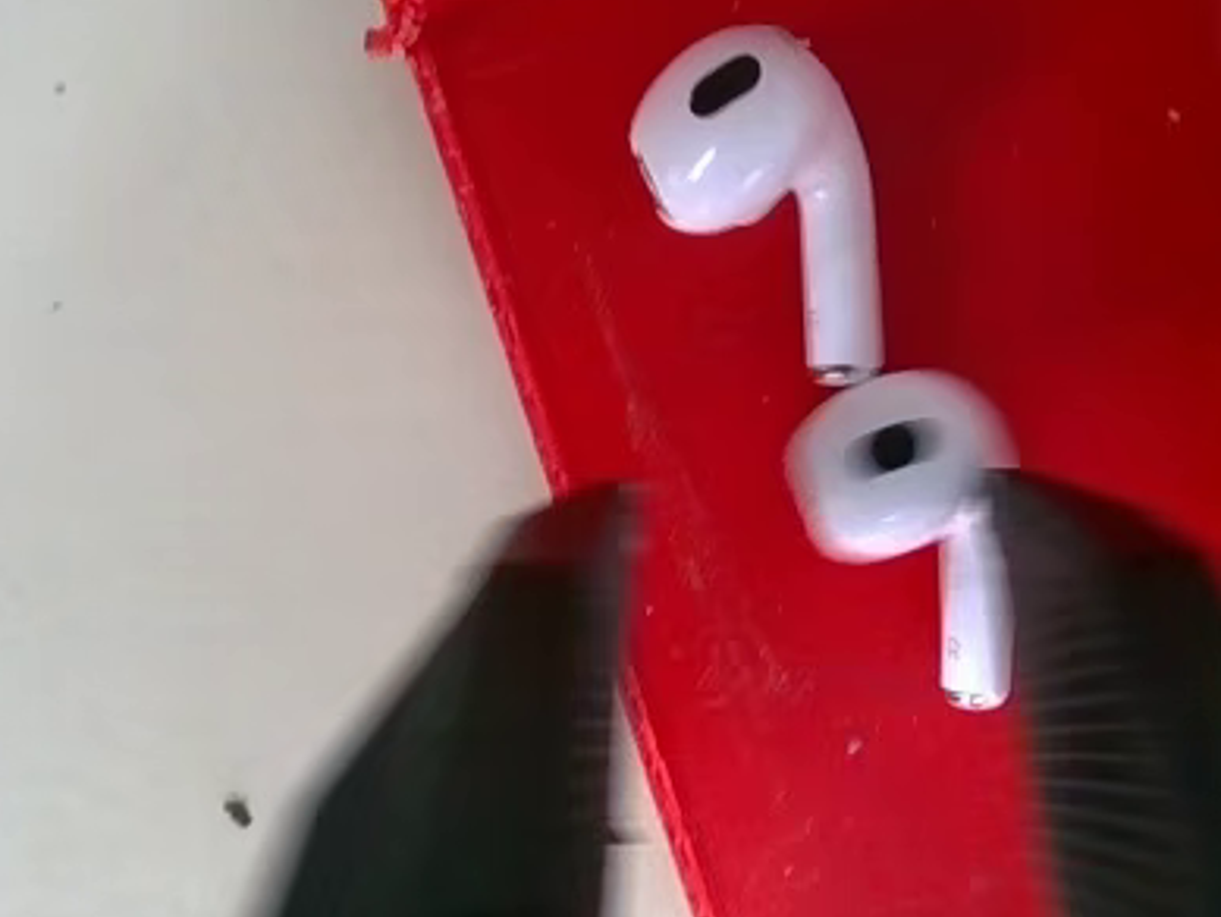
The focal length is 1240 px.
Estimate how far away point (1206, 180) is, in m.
0.14
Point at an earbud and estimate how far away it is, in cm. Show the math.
Pixel: (745, 124)
Opposite edges: (697, 46), (862, 374)
Size in pixels = sqrt((862 - 697)**2 + (374 - 46)**2) = 367 px
Real size ~ 3.6 cm
Distance from the camera = focal length * real size / size in pixels = 1240 * 3.6 / 367 = 12.2 cm
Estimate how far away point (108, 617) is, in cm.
14.2
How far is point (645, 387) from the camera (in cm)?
13.3
